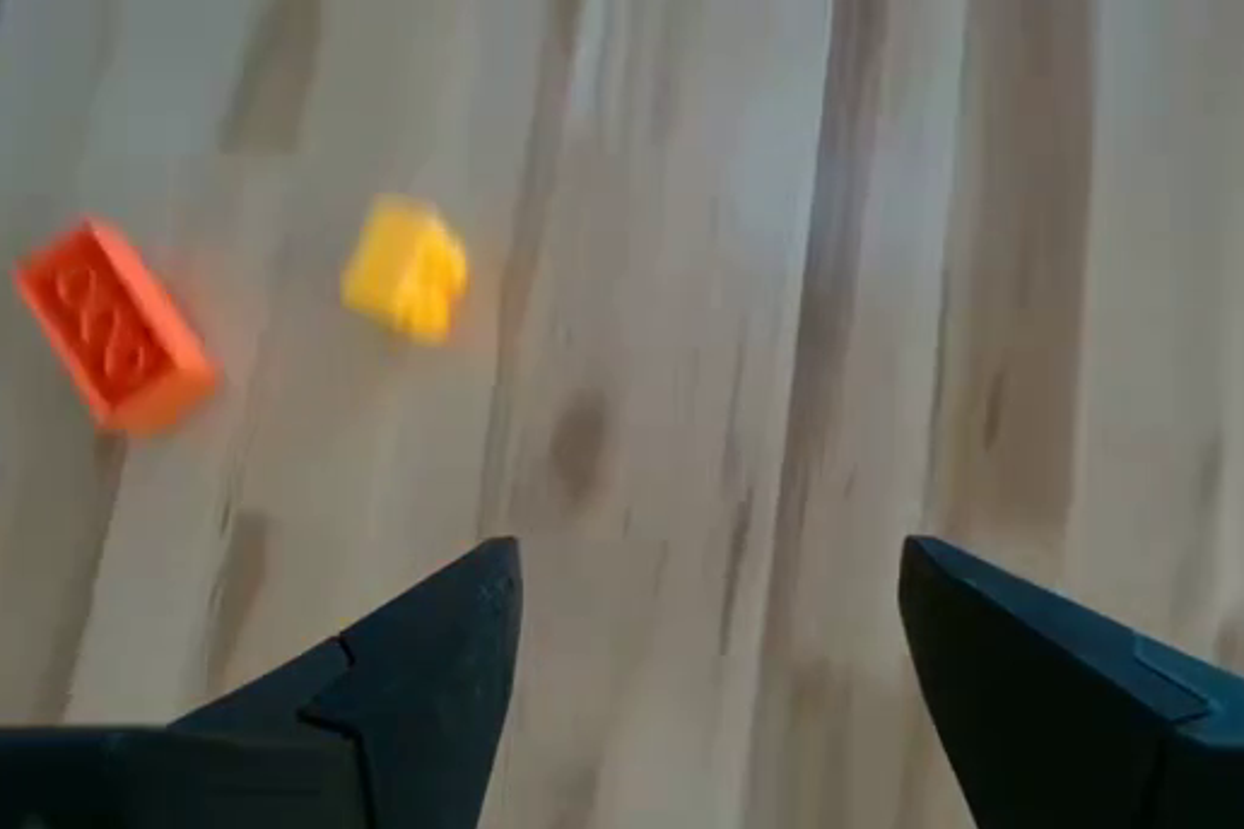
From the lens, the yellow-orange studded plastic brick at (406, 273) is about 23.2 cm away.
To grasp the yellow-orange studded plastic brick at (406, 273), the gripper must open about 3.6 cm.
